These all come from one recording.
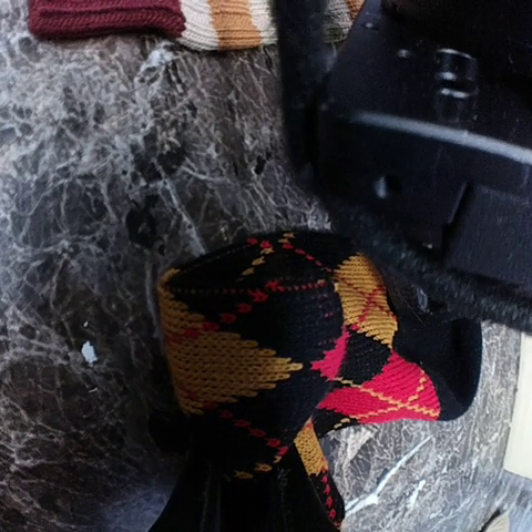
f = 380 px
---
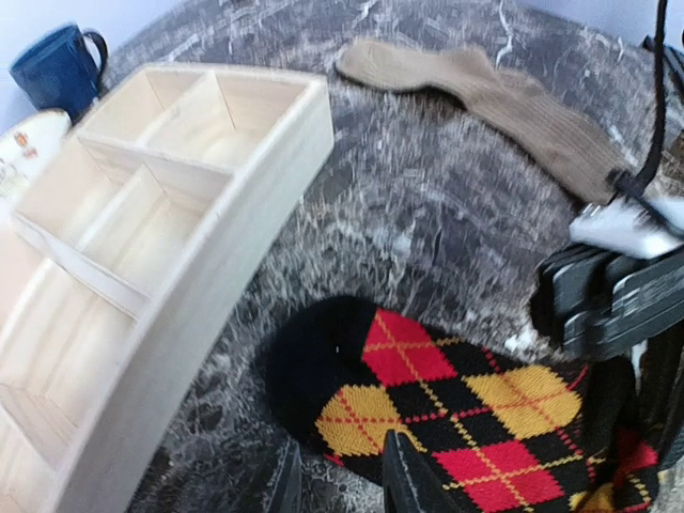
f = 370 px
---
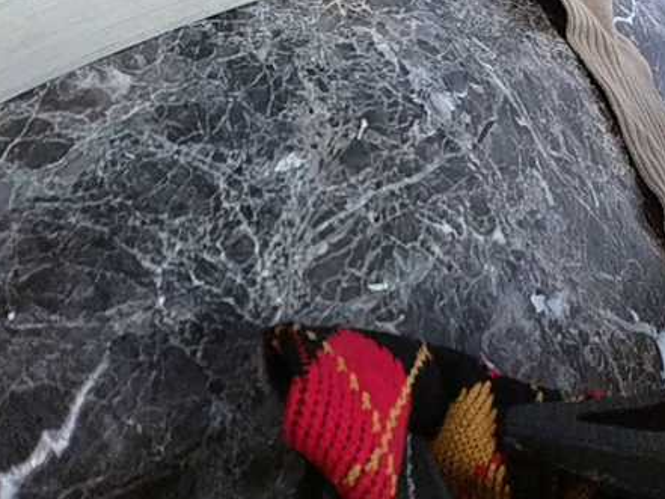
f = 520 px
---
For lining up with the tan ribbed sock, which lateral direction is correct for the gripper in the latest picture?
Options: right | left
right
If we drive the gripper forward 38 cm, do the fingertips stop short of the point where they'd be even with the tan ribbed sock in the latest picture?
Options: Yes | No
No
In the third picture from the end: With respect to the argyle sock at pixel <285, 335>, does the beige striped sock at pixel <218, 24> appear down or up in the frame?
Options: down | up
up
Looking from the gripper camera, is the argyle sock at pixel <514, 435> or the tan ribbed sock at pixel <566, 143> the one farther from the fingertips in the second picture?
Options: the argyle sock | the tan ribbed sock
the tan ribbed sock
